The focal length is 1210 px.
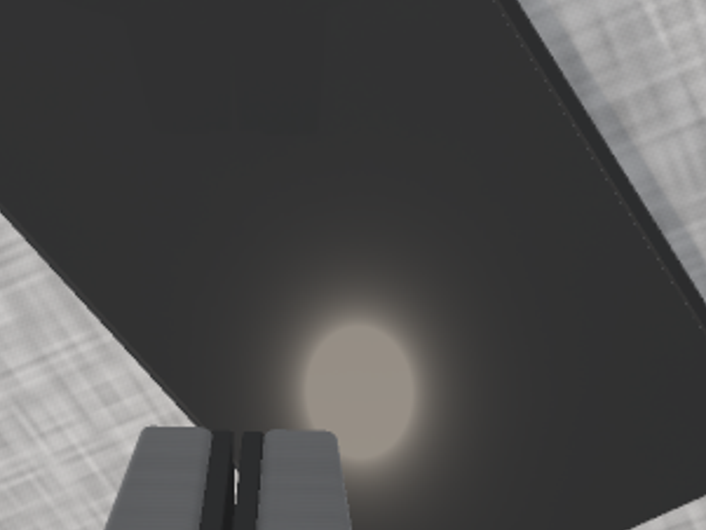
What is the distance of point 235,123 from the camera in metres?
0.152

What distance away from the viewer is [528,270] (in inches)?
6.45

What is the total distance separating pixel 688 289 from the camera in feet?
0.548

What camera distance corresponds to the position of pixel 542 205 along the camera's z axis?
159 mm

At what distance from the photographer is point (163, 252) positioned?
0.161 meters

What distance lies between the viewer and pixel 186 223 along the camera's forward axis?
0.159 metres
